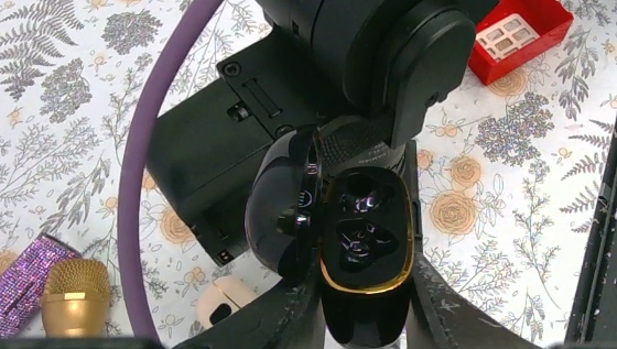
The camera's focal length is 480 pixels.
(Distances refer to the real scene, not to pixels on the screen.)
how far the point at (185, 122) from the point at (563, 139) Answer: about 13.8 inches
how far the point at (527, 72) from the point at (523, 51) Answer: about 1.2 inches
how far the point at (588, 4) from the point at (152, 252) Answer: about 19.1 inches
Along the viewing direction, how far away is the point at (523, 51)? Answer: about 16.4 inches
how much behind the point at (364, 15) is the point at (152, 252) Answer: about 11.5 inches
